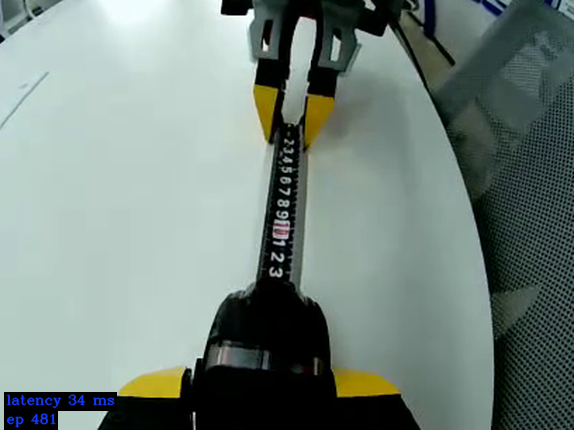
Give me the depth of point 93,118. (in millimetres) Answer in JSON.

{"estimate_mm": 269}

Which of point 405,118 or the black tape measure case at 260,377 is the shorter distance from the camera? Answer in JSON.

{"estimate": "black tape measure case at 260,377"}

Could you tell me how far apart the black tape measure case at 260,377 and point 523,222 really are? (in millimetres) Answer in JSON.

{"estimate_mm": 253}

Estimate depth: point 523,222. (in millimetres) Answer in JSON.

{"estimate_mm": 202}

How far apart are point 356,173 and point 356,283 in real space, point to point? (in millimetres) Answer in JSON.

{"estimate_mm": 94}

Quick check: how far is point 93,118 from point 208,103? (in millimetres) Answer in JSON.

{"estimate_mm": 134}

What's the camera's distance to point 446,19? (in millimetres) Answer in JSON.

{"estimate_mm": 1836}

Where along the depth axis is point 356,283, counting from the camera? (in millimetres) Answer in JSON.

{"estimate_mm": 190}

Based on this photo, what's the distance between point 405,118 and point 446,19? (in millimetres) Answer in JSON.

{"estimate_mm": 2501}

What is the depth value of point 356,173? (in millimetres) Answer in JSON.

{"estimate_mm": 240}

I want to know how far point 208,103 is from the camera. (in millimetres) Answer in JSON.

{"estimate_mm": 281}

